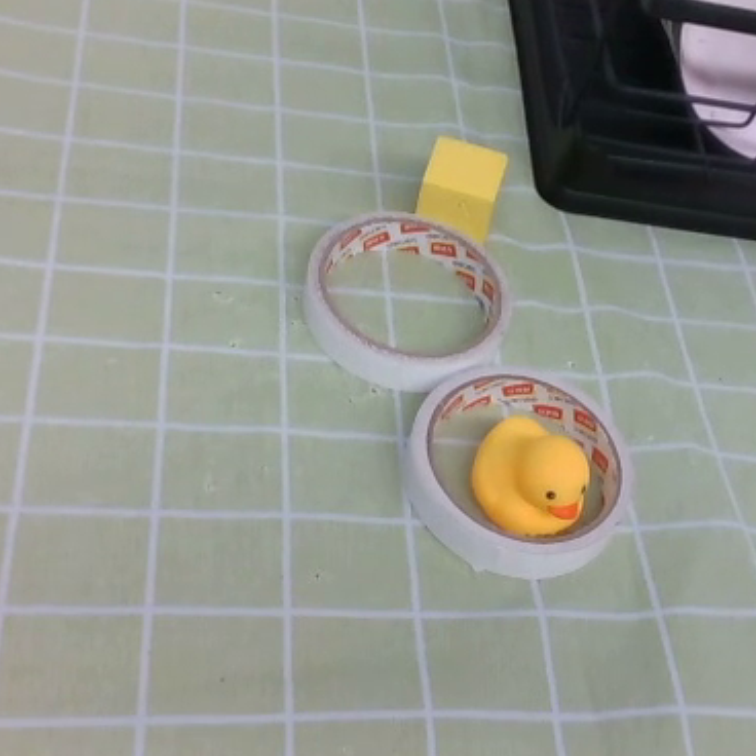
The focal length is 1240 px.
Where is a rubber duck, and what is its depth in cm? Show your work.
Location: (526, 473)
Endpoints: (478, 453), (581, 508)
Span in the image = √((581 − 478)² + (508 − 453)²) = 117 px
True span ≈ 4.8 cm
Distance from the camera = focal length × true span ÷ span in the image = 1240 × 4.8 ÷ 117 = 50.9 cm
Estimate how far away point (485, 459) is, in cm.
49.8
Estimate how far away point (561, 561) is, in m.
0.48
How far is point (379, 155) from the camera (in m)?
0.63
